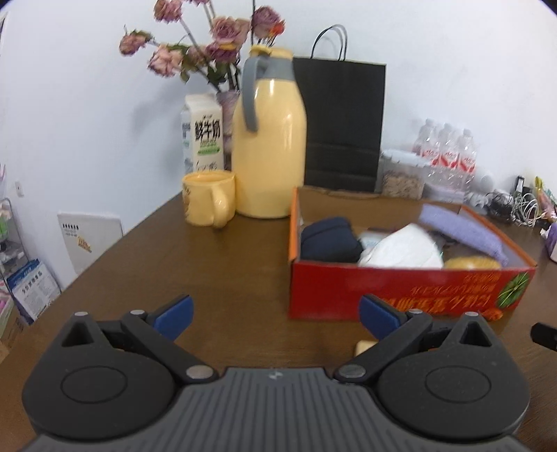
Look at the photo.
Q1. need distance the milk carton near (202,134) to the red cardboard box near (393,292)
Reply in plain English.
A1. Roughly 461 millimeters in a straight line.

Q2. need distance the white cloth near (400,249) to the black paper bag near (343,125)
Reply in plain English.
A2. Roughly 363 millimeters in a straight line.

Q3. need distance the yellow thermos near (270,139) to the yellow mug near (207,198)
Reply in plain English.
A3. Roughly 142 millimeters in a straight line.

Q4. need distance the point at (232,191) to the purple knitted cloth near (463,226)
Reply in plain English.
A4. Roughly 371 millimeters in a straight line.

Q5. need distance the point at (392,30) to the point at (404,120)
Reply in plain English.
A5. Roughly 257 millimeters in a straight line.

Q6. need distance the point at (213,364) to the point at (493,296)
Reply in plain English.
A6. Roughly 315 millimeters in a straight line.

Q7. How much farther from the camera is the yellow mug near (207,198) than the point at (213,364)? Reply in plain English.
A7. 213 millimeters behind.

